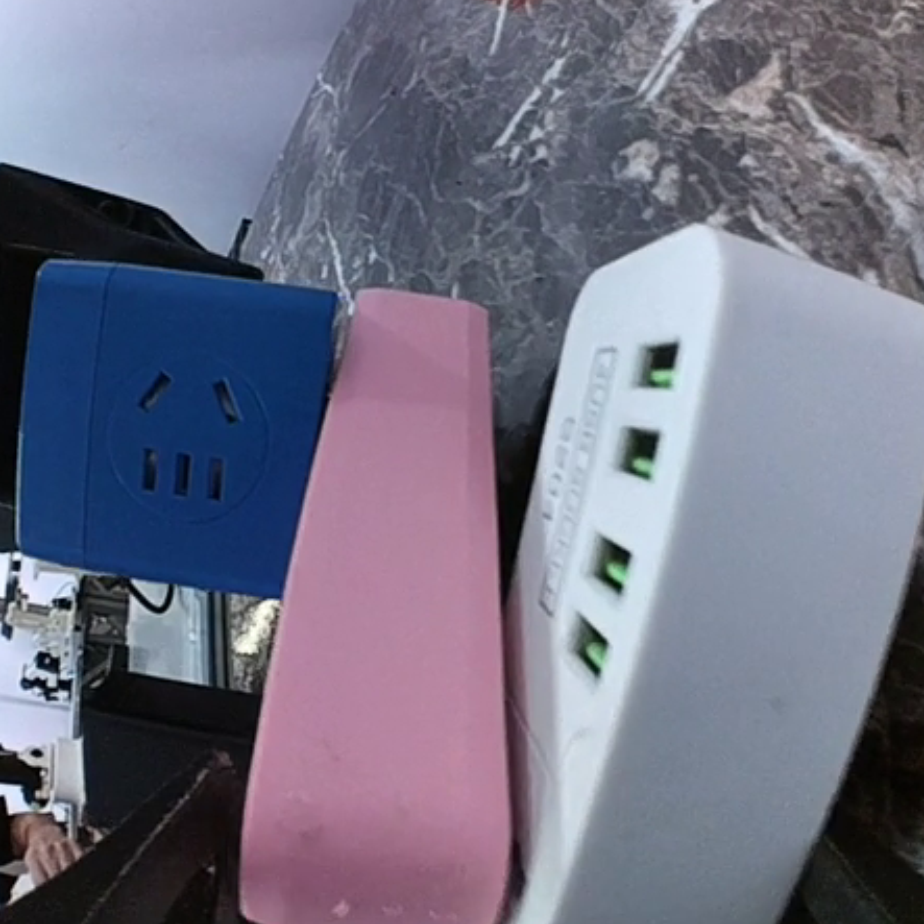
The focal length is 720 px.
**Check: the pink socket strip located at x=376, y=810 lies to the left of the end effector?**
yes

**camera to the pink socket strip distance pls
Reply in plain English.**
The distance between the lens and the pink socket strip is 0.070 m.

